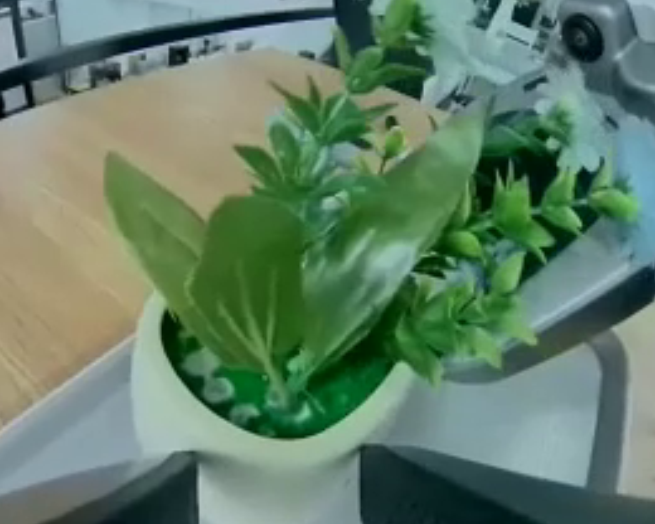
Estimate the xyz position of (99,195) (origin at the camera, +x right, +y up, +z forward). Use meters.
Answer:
(-0.191, 0.058, 0.284)

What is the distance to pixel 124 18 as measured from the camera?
17.442ft

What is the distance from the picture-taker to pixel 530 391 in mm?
237

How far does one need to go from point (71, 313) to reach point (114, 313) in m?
0.028

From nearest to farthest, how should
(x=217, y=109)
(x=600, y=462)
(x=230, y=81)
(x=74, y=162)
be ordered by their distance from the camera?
(x=600, y=462), (x=74, y=162), (x=217, y=109), (x=230, y=81)

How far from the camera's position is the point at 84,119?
369 millimetres

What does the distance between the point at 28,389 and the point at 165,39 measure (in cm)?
67.4

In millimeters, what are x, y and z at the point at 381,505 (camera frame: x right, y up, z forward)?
(16, -64, 91)

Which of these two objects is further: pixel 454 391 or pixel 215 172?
pixel 215 172

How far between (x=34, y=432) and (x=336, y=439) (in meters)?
0.151

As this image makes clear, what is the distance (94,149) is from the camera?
0.329m

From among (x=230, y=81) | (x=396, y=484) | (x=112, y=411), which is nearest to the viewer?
(x=396, y=484)

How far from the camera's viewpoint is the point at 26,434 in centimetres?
13.8

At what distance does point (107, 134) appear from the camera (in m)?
0.353

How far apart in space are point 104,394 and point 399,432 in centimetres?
15.9

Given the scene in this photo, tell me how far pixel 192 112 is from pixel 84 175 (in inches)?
7.05

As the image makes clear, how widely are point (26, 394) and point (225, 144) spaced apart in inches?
12.15

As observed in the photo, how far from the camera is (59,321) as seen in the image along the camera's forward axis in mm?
195

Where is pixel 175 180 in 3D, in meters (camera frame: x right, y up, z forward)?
(-0.137, 0.075, 0.322)

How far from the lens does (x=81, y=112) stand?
378mm

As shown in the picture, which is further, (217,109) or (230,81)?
(230,81)

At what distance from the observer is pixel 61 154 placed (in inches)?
12.25

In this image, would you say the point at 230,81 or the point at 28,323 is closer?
the point at 28,323
